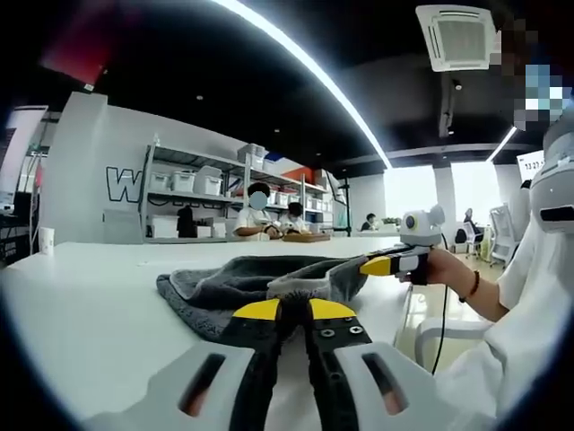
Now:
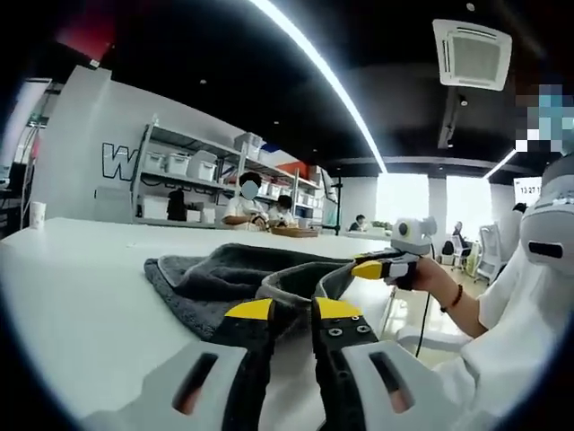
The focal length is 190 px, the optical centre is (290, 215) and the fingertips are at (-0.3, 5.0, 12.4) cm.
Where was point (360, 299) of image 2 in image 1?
[374, 297]
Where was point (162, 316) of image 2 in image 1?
[175, 328]
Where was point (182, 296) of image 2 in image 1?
[195, 307]
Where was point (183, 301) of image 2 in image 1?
[196, 311]
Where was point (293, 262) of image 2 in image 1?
[306, 265]
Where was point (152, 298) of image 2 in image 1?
[164, 312]
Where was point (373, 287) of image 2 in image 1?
[387, 284]
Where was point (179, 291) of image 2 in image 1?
[192, 302]
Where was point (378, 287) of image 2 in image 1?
[392, 284]
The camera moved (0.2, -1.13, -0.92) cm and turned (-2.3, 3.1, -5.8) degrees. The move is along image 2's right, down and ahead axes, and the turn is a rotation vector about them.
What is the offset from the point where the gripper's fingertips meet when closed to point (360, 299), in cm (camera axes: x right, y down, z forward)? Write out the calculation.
In image 1: (374, 297)
Lens distortion: too large to triangulate
Depth by eye ≈ 26.5 cm
Right of the camera ≈ 11.1 cm
Down from the camera ≈ 13.3 cm
From the fingertips = (right, down, depth) - fingertips = (11.1, 13.3, 26.5) - (-0.3, 5.0, 12.4) = (11.4, 8.3, 14.1) cm
Is that point where the fingertips would close? no
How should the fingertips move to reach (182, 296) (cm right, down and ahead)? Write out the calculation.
In image 1: (195, 307)
Lens distortion: too large to triangulate
Depth by eye ≈ 20.7 cm
Right of the camera ≈ -14.4 cm
Down from the camera ≈ 10.9 cm
From the fingertips = (right, down, depth) - fingertips = (-14.4, 10.9, 20.7) - (-0.3, 5.0, 12.4) = (-14.1, 5.9, 8.3) cm
Is that point where the fingertips would close? no
